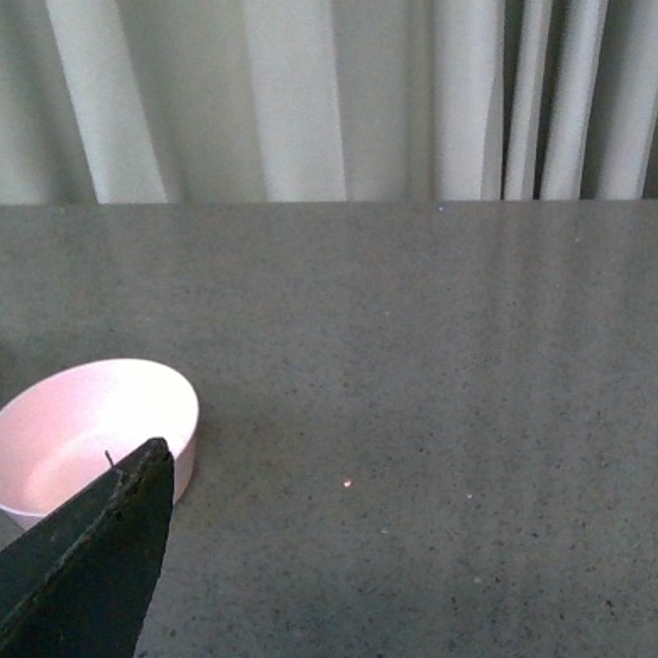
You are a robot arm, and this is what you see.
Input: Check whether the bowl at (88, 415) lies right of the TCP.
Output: No.
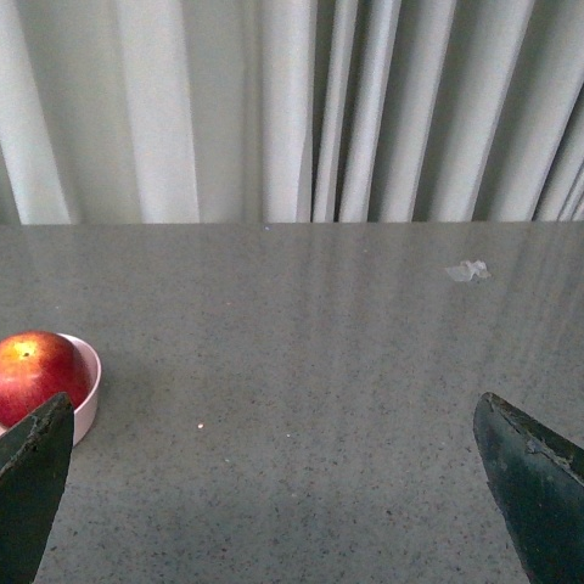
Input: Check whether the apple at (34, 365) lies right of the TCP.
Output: No.
